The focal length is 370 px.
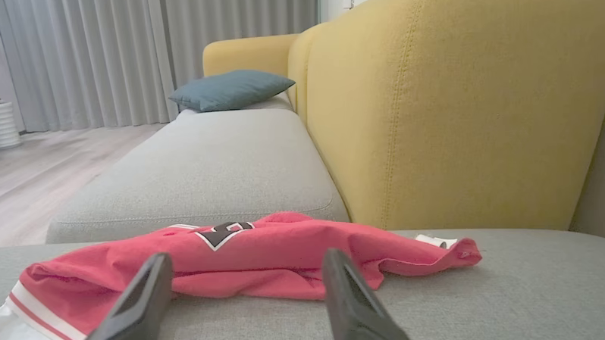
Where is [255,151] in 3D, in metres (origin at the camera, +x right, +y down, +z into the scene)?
(-0.113, -0.044, 0.895)

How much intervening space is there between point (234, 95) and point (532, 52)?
130.9 centimetres

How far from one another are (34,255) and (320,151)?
799 mm

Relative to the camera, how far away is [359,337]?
7.8 centimetres

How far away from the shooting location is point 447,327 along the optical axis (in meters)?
0.28

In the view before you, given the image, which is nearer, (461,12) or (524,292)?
(524,292)

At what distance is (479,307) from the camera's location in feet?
1.01

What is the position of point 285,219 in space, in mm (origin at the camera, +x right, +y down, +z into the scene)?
(-16, 48, 360)

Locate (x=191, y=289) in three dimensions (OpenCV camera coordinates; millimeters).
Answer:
(-89, 96, 282)

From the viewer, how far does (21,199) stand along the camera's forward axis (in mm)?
1673

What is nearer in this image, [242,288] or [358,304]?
[358,304]

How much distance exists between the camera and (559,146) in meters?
0.56

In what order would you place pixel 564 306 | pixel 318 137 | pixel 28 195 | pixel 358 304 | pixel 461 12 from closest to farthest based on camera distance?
pixel 358 304 < pixel 564 306 < pixel 461 12 < pixel 318 137 < pixel 28 195

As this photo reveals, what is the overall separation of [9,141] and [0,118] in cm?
19.7

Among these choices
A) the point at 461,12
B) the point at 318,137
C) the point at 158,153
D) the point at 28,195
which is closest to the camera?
the point at 461,12

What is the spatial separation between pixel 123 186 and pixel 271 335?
0.54 meters

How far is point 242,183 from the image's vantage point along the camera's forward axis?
2.248ft

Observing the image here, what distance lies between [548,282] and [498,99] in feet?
0.86

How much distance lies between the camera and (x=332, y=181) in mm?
791

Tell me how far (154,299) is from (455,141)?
20.68 inches

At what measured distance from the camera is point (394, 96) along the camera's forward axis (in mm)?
550

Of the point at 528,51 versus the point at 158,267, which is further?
the point at 528,51

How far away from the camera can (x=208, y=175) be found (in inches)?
28.27
